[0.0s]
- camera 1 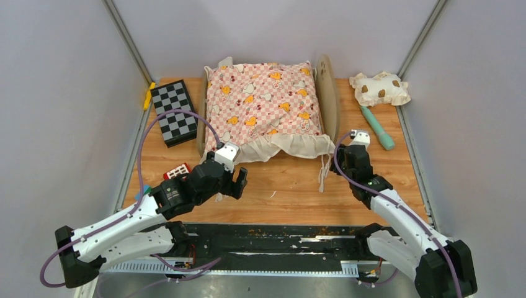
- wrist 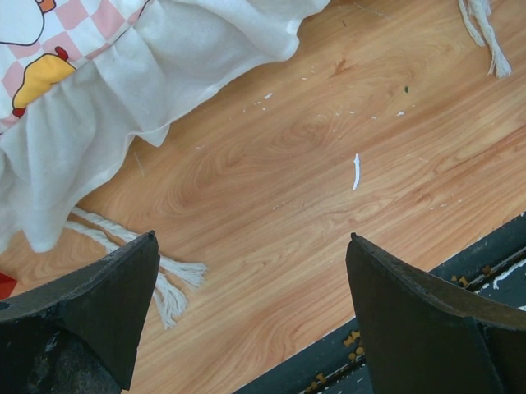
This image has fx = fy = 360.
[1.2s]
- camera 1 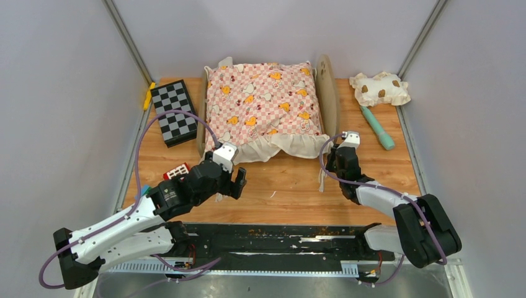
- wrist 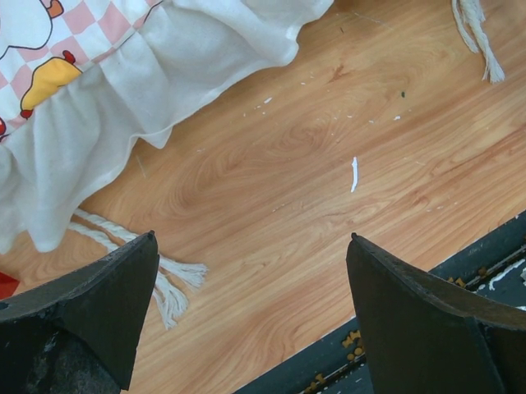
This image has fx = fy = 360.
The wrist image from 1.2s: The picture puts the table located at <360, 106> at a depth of 344 mm.
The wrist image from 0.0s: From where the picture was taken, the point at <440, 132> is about 338 mm away.
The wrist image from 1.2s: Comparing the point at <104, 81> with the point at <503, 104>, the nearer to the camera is the point at <104, 81>.
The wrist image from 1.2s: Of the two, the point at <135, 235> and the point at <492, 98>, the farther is the point at <492, 98>.
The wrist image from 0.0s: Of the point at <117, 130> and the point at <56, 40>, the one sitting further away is the point at <117, 130>.
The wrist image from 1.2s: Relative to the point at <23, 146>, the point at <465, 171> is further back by 140 mm.
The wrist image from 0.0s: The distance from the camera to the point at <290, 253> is 313 mm.
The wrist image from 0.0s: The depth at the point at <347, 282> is 313 mm.
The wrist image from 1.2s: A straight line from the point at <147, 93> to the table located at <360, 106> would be 206 mm long.
